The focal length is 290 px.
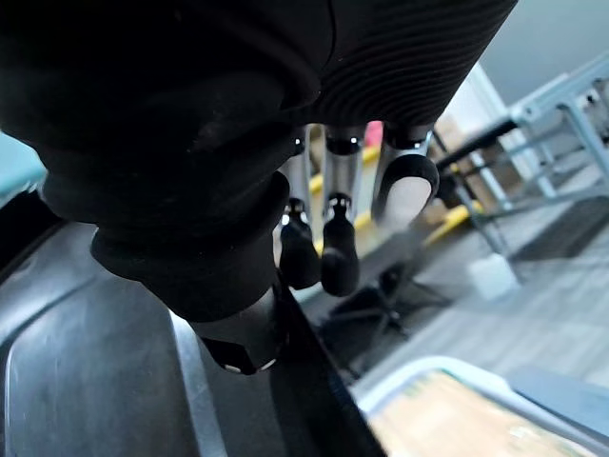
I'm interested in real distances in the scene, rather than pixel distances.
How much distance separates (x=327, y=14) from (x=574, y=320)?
3.851 feet

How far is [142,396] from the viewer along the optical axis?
145 mm

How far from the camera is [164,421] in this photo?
0.442 feet

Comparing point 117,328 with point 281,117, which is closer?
point 281,117

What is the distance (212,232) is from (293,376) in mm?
67

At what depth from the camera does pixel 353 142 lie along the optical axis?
0.12 meters

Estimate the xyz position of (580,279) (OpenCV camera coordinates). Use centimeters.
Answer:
(98.2, 13.4, 97.5)

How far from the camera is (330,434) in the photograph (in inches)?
3.61

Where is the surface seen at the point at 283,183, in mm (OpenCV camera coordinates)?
(-4, -16, 79)

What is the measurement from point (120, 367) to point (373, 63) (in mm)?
185

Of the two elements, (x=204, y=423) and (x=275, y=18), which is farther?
(x=204, y=423)

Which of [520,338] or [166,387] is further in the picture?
[520,338]

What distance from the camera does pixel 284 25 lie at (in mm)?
44

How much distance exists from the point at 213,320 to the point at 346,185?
3.48 inches

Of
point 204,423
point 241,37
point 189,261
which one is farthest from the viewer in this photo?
point 204,423

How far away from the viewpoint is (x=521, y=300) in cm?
106.4

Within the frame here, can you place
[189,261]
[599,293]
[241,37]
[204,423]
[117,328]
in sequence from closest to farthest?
[241,37] → [189,261] → [204,423] → [117,328] → [599,293]

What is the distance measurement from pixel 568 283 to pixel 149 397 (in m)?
1.33

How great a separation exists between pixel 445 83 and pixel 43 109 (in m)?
0.09

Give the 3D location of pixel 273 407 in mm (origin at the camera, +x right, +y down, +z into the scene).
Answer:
(-9, 62, 106)

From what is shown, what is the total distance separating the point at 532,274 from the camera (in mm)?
1163

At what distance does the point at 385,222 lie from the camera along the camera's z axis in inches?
5.24

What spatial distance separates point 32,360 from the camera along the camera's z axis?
7.14 inches
